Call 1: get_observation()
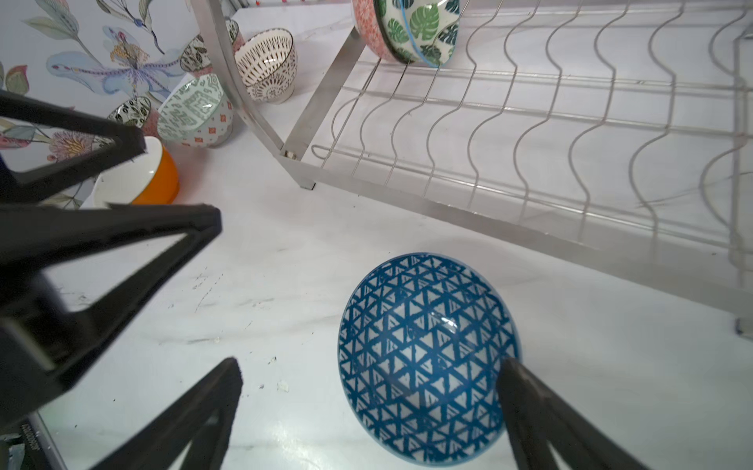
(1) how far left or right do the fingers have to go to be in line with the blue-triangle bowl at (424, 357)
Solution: 49 mm to the right
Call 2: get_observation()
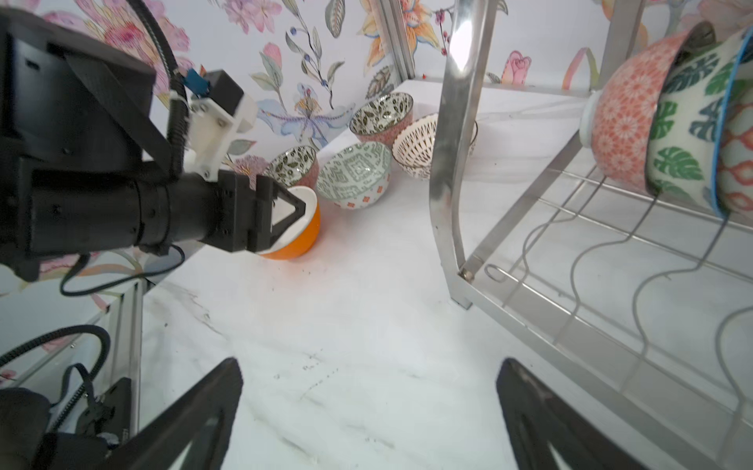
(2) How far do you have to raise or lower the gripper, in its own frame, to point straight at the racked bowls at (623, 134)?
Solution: 55 mm up
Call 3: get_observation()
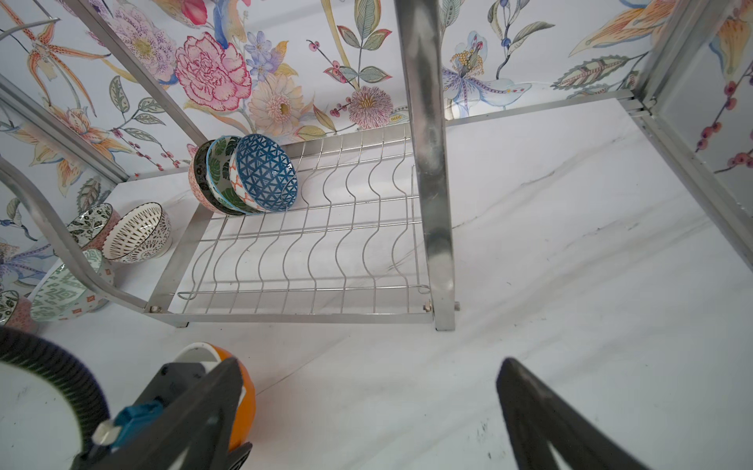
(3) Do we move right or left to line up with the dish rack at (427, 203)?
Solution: Right
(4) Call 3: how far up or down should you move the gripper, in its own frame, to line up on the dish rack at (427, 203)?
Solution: 18 mm up
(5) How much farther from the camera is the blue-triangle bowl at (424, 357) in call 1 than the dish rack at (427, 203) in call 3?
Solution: 37 mm
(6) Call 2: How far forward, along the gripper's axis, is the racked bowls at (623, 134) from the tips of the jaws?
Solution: Approximately 137 mm
